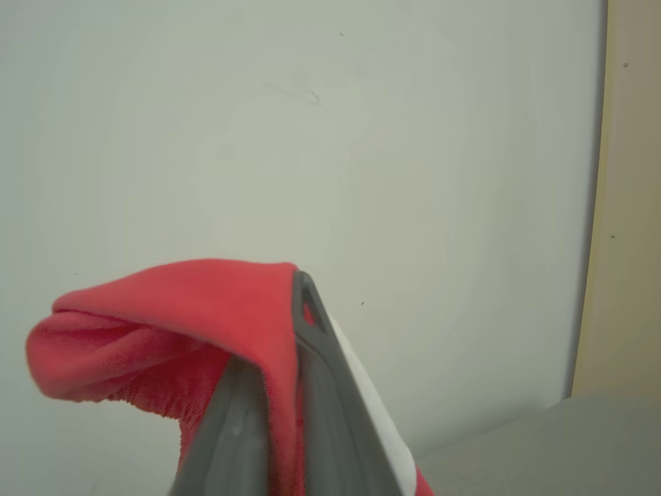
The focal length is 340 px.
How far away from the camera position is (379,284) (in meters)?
0.487

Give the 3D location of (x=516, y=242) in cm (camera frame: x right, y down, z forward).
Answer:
(35.8, -0.9, 68.2)

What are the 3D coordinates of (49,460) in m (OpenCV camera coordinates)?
(-0.296, 0.224, 0.307)

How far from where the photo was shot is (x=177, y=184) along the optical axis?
0.358m

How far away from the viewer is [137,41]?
0.327 metres

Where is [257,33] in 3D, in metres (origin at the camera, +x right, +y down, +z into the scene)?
(-0.080, -0.233, 0.376)

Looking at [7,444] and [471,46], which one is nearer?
[7,444]

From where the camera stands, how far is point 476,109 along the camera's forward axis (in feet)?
1.772

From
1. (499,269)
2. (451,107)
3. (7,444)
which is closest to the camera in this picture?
(7,444)

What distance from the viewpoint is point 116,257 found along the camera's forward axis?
1.092 ft

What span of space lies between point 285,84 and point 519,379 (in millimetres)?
756

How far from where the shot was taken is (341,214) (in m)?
0.444

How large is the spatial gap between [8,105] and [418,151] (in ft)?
1.501

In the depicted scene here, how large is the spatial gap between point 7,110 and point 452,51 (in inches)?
20.81

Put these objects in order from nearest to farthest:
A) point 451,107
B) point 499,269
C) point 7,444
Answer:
point 7,444 < point 451,107 < point 499,269

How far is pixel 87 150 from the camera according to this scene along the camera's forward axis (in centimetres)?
31.3

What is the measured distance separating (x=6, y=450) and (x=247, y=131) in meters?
0.418

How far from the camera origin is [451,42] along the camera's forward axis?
0.499 meters

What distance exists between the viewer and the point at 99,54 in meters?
0.312

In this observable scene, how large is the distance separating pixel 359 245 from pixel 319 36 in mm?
252

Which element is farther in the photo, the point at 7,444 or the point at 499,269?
the point at 499,269

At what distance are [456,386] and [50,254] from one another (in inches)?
26.74

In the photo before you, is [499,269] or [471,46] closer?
[471,46]
